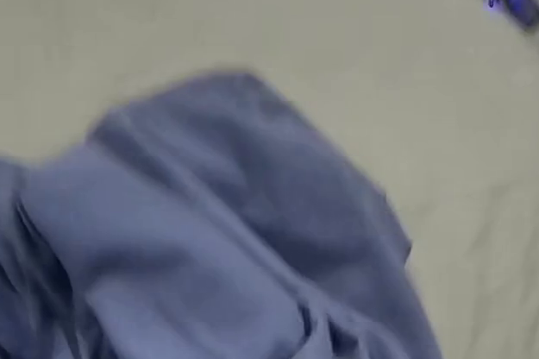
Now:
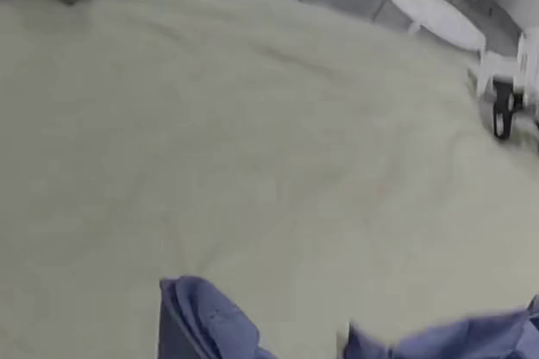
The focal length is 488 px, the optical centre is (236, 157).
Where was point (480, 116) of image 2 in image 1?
out of view
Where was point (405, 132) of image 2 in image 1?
out of view
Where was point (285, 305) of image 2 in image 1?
out of view
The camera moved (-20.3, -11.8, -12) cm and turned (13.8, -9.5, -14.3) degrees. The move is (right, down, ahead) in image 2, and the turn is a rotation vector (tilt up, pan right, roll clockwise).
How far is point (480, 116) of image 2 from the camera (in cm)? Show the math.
In image 1: out of view, so can't triangulate
Depth ≈ 79.3 cm
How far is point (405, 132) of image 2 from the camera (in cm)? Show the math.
In image 1: out of view, so can't triangulate
Depth ≈ 66.7 cm
